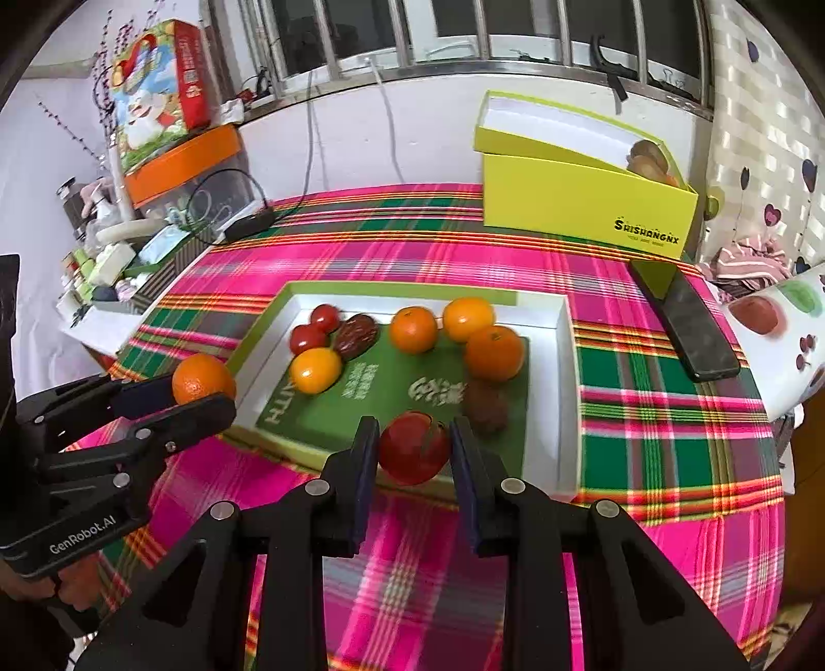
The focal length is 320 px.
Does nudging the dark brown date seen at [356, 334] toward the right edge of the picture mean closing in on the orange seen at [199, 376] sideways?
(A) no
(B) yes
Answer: (A) no
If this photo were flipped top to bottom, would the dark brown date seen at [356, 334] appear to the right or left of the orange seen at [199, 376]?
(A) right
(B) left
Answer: (A) right
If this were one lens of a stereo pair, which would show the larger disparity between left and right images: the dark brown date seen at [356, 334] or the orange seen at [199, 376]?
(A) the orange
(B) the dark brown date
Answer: (A) the orange
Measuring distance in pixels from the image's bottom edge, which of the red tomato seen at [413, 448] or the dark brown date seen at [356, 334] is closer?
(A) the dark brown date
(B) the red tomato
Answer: (B) the red tomato
